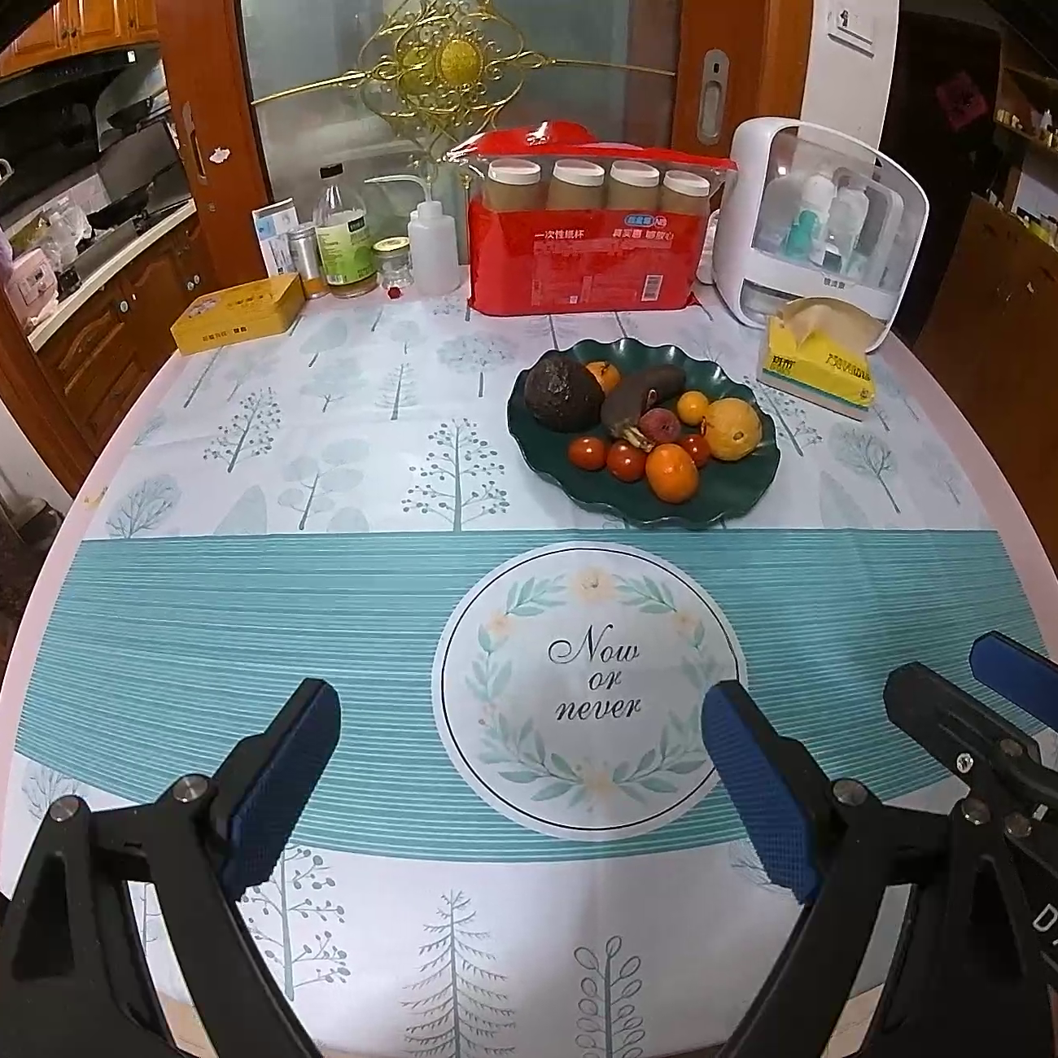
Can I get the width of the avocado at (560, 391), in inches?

2.8 inches.

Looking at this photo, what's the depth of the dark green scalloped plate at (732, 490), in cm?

37.3 centimetres.

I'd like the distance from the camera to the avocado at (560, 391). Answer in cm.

38.2 centimetres.

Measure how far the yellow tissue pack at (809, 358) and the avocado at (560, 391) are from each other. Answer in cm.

28.9 centimetres.

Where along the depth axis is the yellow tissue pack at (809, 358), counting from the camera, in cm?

43.3 centimetres.

